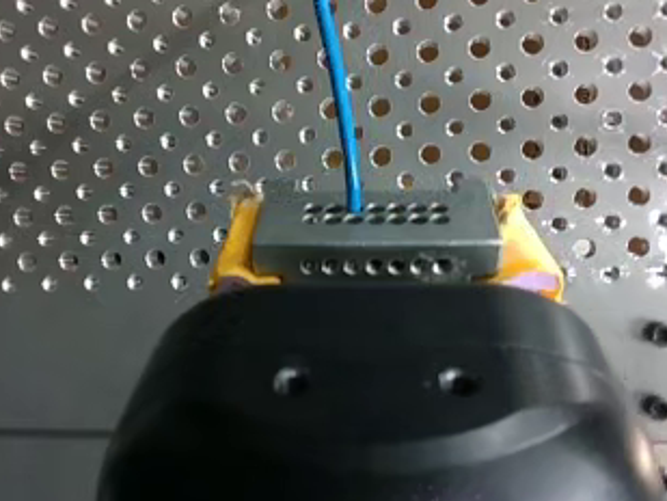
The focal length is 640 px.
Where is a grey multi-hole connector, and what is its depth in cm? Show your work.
Location: (422, 236)
Opposite edges: (255, 233), (497, 230)
Span in the image = sqrt((497 - 255)^2 + (233 - 230)^2) = 242 px
Physical span: about 4.3 cm
Distance from the camera = focal length * physical span / span in the image = 640 * 4.3 / 242 = 11.4 cm
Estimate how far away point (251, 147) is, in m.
0.27
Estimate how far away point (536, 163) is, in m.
0.26
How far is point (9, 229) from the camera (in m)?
0.29
